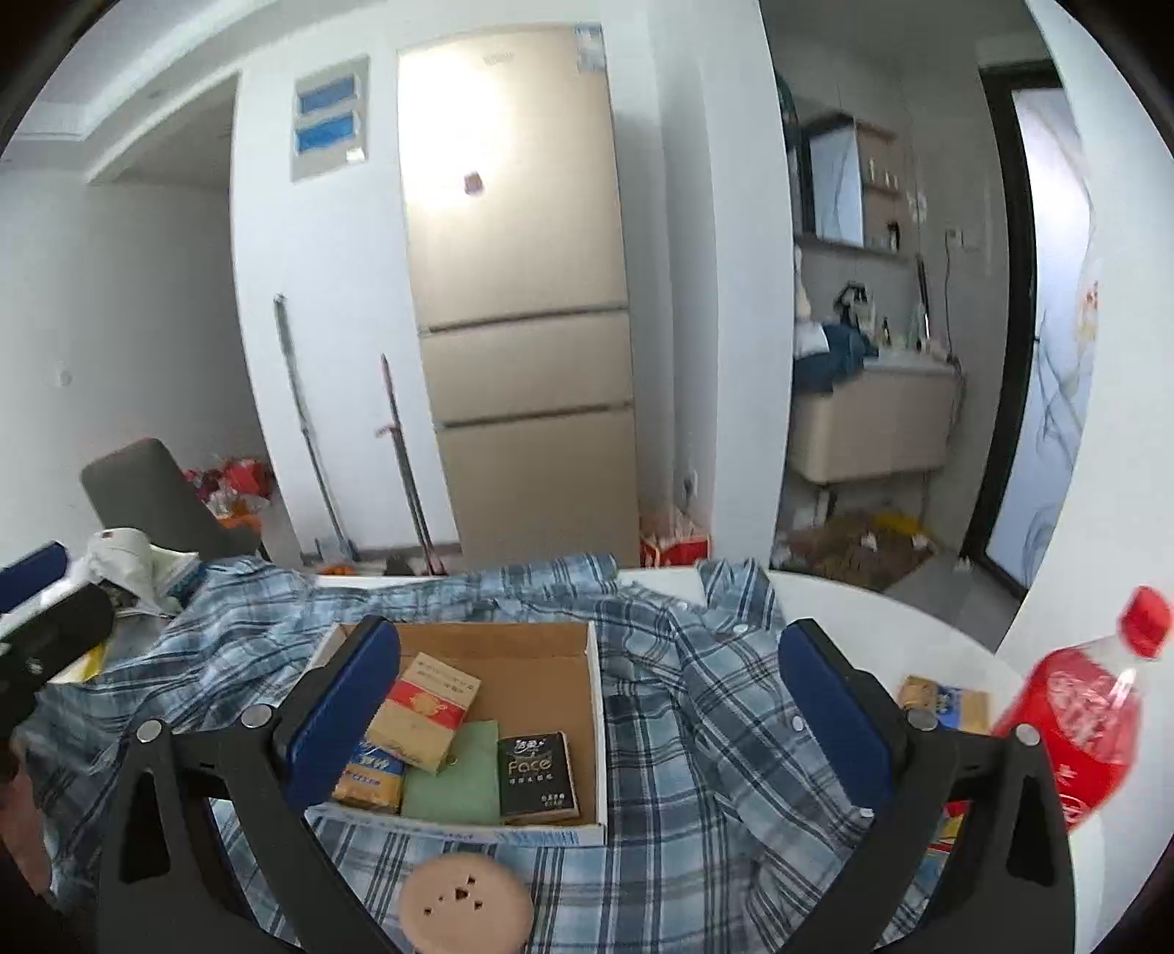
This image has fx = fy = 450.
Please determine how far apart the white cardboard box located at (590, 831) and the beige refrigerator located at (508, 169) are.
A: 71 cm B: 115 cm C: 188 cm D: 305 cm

B

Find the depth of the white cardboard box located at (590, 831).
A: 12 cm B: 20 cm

B

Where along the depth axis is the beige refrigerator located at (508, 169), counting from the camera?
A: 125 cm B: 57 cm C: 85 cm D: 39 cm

C

